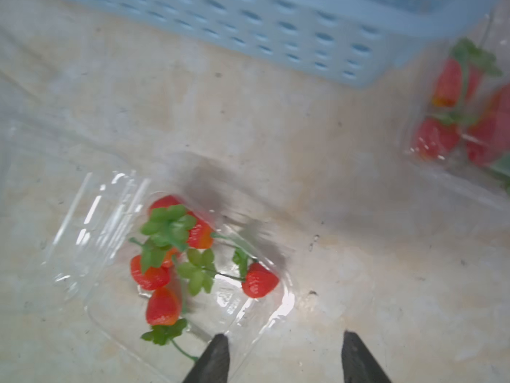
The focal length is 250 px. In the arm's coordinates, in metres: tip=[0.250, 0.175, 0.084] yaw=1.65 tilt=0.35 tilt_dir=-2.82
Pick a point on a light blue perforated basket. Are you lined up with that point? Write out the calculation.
Light blue perforated basket: pixel (353, 6)
Spot straight below the gripper: (297, 263)
Offset right in the image: about 0.018 m
Offset up in the image: about 0.102 m
Image right, in the arm's axes = (cos(yaw), sin(yaw)) = (cos(1.65), sin(1.65)) = (-0.079, 0.997)
Image up, in the arm's axes = (-sin(yaw), cos(yaw)) = (-0.997, -0.079)
Move = offset right * image right + offset up * image up = 0.018 * (-0.079, 0.997) + 0.102 * (-0.997, -0.079) = (-0.103, 0.010) m
Target = tip + move = (0.250, 0.175) + (-0.103, 0.010) = (0.147, 0.185) m
Distance to move = sqrt((-0.103)^2 + 0.010^2) = 0.103 m
Lined up (within 0.02 m)? 0.103 >= 0.02, so no
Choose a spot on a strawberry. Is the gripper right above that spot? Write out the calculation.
Strawberry: pixel (260, 283)
Spot straight below the gripper: (297, 263)
Offset right in the image: about -0.022 m
Offset up in the image: about -0.007 m
Image right, in the arm's axes = (cos(yaw), sin(yaw)) = (cos(1.65), sin(1.65)) = (-0.079, 0.997)
Image up, in the arm's axes = (-sin(yaw), cos(yaw)) = (-0.997, -0.079)
Move = offset right * image right + offset up * image up = -0.022 * (-0.079, 0.997) + (-0.007) * (-0.997, -0.079) = (0.009, -0.021) m
Target = tip + move = (0.250, 0.175) + (0.009, -0.021) = (0.259, 0.154) m
Distance to move = sqrt(0.009^2 + (-0.021)^2) = 0.023 m
Lined up (within 0.02 m)? 0.023 >= 0.02, so no
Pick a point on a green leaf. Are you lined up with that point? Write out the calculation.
Green leaf: pixel (187, 269)
Spot straight below the gripper: (297, 263)
Offset right in the image: about -0.066 m
Offset up in the image: about 0.000 m
Image right, in the arm's axes = (cos(yaw), sin(yaw)) = (cos(1.65), sin(1.65)) = (-0.079, 0.997)
Image up, in the arm's axes = (-sin(yaw), cos(yaw)) = (-0.997, -0.079)
Move = offset right * image right + offset up * image up = -0.066 * (-0.079, 0.997) + 0.000 * (-0.997, -0.079) = (0.005, -0.066) m
Target = tip + move = (0.250, 0.175) + (0.005, -0.066) = (0.255, 0.109) m
Distance to move = sqrt(0.005^2 + (-0.066)^2) = 0.066 m
Lined up (within 0.02 m)? 0.066 >= 0.02, so no
